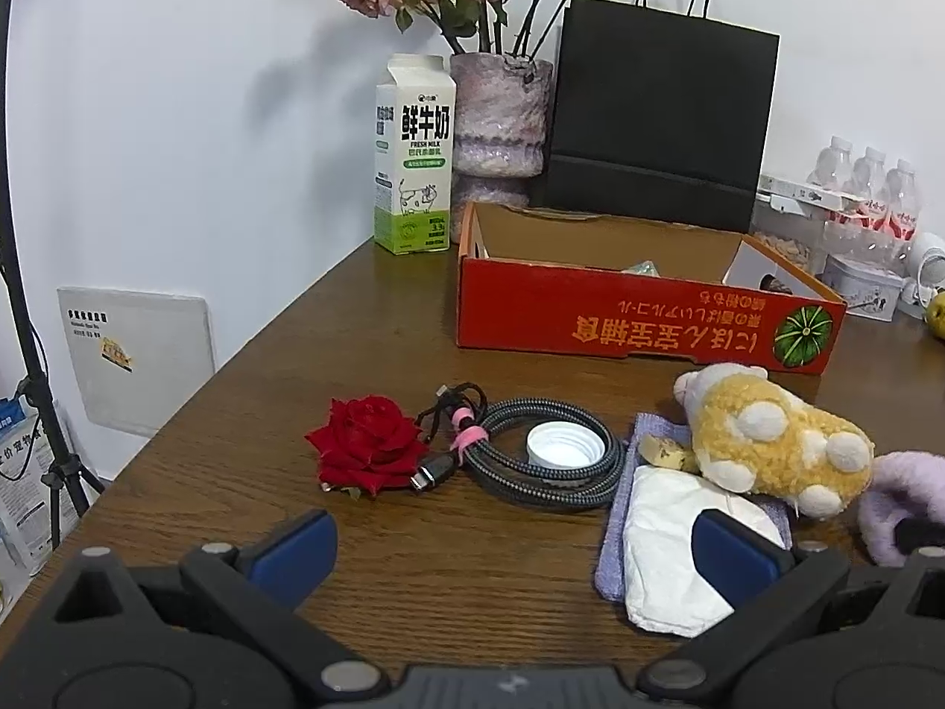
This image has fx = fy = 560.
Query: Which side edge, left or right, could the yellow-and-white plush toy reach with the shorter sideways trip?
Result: right
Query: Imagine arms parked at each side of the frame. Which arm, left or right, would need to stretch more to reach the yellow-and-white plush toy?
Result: left
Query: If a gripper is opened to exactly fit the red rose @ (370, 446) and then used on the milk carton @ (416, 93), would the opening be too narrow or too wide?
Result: too narrow
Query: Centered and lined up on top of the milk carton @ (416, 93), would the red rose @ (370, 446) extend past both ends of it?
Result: no
